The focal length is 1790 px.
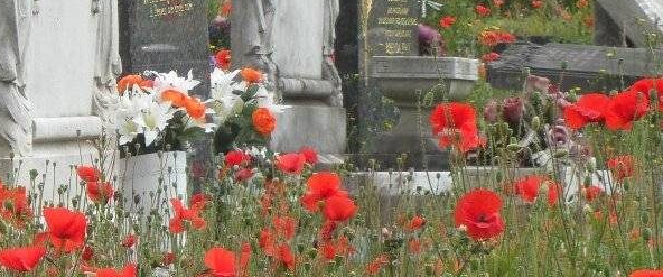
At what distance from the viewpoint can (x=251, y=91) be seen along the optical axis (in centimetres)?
953

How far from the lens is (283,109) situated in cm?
1113

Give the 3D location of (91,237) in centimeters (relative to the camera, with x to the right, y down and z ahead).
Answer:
(-68, 28, 505)

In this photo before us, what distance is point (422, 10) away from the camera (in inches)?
672

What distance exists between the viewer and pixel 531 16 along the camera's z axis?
20058 mm

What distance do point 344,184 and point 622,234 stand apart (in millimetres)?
4585

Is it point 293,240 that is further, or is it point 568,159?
point 568,159

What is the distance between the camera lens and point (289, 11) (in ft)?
38.5

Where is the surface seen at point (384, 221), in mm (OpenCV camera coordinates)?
(231, 360, 7767)

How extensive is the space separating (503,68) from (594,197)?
36.0 ft

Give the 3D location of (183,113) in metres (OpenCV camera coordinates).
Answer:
(-0.69, -0.11, 8.32)

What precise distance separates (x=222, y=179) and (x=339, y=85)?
587 centimetres

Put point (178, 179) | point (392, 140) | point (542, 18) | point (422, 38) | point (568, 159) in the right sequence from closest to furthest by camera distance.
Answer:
point (568, 159) < point (178, 179) < point (392, 140) < point (422, 38) < point (542, 18)

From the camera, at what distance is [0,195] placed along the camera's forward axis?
157 inches

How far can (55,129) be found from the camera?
26.4 ft

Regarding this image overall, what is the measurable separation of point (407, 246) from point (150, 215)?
0.83m

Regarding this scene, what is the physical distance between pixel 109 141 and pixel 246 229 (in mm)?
2928

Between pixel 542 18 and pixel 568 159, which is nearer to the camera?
pixel 568 159

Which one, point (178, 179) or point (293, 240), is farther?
point (178, 179)

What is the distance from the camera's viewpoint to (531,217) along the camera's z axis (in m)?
4.96

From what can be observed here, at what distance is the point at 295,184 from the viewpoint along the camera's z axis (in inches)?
227

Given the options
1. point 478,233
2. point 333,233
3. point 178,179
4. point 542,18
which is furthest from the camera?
point 542,18

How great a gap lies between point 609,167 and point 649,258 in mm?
377
